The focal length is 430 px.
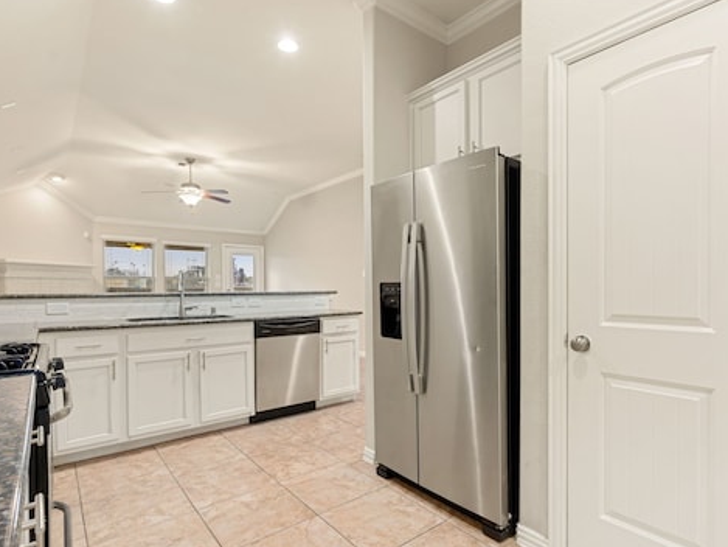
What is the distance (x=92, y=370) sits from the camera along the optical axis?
2885 mm

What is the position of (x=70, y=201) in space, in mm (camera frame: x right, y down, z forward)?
(-5167, -1264, 8001)

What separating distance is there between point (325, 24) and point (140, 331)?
253 cm

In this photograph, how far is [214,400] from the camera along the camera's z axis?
336 centimetres

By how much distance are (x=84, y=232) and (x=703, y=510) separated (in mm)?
9442

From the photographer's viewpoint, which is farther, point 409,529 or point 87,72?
point 87,72

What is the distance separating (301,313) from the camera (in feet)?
14.4

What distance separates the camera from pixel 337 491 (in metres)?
2.39

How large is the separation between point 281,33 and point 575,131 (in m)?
2.51

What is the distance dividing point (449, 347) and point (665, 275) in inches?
38.0

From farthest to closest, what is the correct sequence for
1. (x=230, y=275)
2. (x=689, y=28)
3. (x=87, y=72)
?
(x=230, y=275)
(x=87, y=72)
(x=689, y=28)

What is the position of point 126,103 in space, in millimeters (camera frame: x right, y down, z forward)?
(-2431, -1745, 4649)

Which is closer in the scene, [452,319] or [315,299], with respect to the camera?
[452,319]

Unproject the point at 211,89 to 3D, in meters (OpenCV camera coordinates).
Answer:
(-1.46, -1.78, 4.33)

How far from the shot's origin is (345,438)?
322cm

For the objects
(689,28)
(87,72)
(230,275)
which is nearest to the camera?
(689,28)

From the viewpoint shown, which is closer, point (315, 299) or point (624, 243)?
point (624, 243)

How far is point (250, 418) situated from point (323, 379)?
27.9 inches

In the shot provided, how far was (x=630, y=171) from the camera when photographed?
1519 mm

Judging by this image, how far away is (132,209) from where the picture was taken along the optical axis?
8.25 meters

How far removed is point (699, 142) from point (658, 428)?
0.97 m

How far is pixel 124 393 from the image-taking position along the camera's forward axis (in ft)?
9.83

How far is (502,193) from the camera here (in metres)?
1.88
